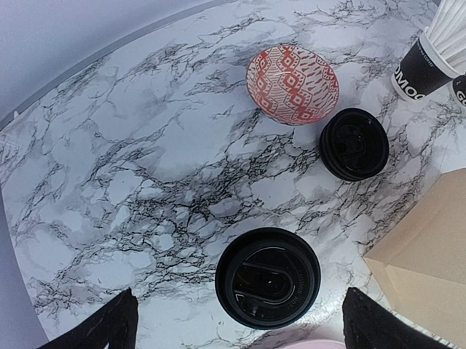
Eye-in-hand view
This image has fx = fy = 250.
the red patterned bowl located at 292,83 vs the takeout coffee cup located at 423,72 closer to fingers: The red patterned bowl
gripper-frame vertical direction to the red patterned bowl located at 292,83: Up
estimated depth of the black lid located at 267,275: 7.1 in
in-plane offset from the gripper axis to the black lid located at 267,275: 0.9 in to the right / 2.2 in down
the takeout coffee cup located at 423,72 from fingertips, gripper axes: 10.0 in to the right / 4.6 in up / 8.9 in forward
